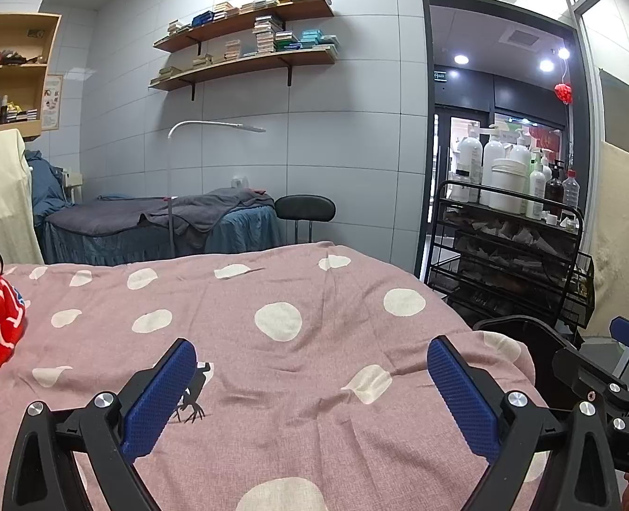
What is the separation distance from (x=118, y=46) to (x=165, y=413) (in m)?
2.974

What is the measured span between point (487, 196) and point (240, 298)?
0.777 metres

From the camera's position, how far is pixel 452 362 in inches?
3.50

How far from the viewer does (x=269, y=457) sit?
0.174 metres

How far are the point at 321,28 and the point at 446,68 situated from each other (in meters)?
3.414

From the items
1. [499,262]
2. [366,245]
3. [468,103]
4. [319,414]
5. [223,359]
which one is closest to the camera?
[319,414]

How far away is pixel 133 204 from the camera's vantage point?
4.894 feet

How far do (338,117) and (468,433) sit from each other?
1.499m

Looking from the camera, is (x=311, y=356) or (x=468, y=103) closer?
(x=311, y=356)

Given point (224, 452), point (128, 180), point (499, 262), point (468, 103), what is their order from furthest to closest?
1. point (468, 103)
2. point (128, 180)
3. point (499, 262)
4. point (224, 452)

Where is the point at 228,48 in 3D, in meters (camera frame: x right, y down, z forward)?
(-0.469, -1.137, 1.222)

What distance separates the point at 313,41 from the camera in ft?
3.636

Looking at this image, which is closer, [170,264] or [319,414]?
[319,414]

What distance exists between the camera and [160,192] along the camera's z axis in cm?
183.6

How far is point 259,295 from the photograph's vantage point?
1.468 ft

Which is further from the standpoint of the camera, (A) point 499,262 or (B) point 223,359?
(A) point 499,262

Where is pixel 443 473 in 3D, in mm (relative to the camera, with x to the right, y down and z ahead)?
(87, 147, 138)

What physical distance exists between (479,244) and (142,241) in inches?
48.38

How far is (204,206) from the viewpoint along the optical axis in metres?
1.061

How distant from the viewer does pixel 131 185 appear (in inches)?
75.51

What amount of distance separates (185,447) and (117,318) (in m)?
0.305

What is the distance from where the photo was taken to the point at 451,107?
361.7cm

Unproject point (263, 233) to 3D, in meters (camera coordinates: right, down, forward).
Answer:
(-0.235, -0.101, 1.322)
